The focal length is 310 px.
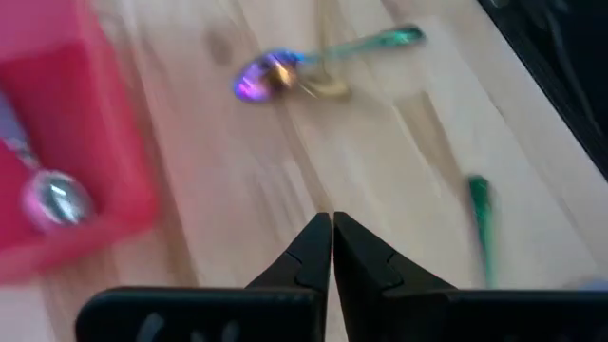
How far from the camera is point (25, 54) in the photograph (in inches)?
9.10

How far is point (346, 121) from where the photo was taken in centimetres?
23.7

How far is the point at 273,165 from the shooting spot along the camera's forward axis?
221 mm

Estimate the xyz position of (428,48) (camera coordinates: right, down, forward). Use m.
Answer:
(0.106, -0.109, 0.265)

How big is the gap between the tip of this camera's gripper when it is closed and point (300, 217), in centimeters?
10.4

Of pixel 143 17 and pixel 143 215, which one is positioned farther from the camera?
pixel 143 17

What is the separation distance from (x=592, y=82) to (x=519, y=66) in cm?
6.5

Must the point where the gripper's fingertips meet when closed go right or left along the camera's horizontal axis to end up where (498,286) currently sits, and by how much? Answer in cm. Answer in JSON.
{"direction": "right", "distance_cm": 12.0}

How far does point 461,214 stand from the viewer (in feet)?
0.725

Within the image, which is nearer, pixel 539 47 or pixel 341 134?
pixel 341 134

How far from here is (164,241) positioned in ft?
0.655

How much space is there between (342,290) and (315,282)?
3.1 cm

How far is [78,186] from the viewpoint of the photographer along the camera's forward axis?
201 millimetres

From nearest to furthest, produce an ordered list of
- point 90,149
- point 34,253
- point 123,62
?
point 34,253, point 90,149, point 123,62

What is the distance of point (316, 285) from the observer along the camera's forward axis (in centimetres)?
5.9

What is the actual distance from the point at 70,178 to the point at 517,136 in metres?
0.330

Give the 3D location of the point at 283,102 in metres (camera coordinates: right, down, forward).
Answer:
(-0.017, -0.056, 0.238)

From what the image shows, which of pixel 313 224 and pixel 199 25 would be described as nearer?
pixel 313 224

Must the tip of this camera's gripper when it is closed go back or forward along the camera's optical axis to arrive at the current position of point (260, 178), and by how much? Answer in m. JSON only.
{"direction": "forward", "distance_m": 0.108}

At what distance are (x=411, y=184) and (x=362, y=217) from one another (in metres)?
0.045

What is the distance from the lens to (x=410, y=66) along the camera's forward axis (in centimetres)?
25.8

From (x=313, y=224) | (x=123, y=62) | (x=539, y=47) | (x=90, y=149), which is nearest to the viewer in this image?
(x=313, y=224)

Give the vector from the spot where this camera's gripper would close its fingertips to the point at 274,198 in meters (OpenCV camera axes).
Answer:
(-0.032, -0.002, 0.105)

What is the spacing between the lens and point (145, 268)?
19.4cm

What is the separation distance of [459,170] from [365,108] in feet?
0.280

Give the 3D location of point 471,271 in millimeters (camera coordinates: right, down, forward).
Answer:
(113, 66, 209)

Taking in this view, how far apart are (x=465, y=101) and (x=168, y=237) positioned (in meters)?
0.248
